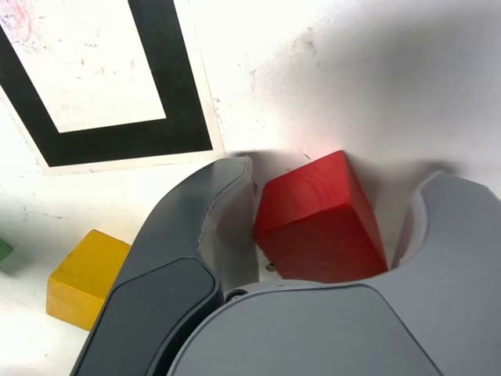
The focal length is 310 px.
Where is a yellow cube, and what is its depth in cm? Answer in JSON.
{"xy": [82, 278], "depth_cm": 16.5}
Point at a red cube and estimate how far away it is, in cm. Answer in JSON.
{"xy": [321, 219], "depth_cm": 11.2}
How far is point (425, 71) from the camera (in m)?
0.11
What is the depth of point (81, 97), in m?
0.14
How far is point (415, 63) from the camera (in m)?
0.11
